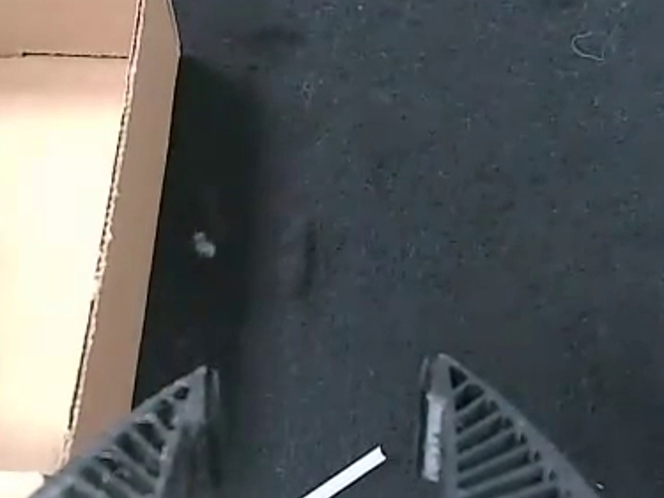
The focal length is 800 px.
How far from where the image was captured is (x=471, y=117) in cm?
24.2

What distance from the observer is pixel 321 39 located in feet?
0.837

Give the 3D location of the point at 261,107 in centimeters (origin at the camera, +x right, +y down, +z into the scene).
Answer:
(-2.2, -4.3, 24.5)

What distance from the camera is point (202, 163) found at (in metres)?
0.236

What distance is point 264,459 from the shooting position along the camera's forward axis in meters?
0.200

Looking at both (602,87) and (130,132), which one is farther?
(602,87)

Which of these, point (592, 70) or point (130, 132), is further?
point (592, 70)

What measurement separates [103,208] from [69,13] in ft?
0.183

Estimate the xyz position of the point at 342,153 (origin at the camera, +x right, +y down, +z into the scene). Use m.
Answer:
(0.003, -0.028, 0.238)

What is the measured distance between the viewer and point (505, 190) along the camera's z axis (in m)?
0.232

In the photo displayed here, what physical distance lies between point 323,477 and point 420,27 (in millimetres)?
142

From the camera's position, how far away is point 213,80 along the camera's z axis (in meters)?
0.249

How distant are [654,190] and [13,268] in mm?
181

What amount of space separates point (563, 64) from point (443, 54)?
0.118ft

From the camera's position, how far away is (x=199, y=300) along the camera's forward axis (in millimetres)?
218

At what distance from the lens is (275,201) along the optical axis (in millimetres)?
231

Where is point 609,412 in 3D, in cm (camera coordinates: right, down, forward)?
(7.0, 4.1, 20.5)

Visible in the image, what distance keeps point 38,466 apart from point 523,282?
0.136 m

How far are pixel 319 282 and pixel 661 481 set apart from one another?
0.098 meters

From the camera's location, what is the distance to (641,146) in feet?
0.779
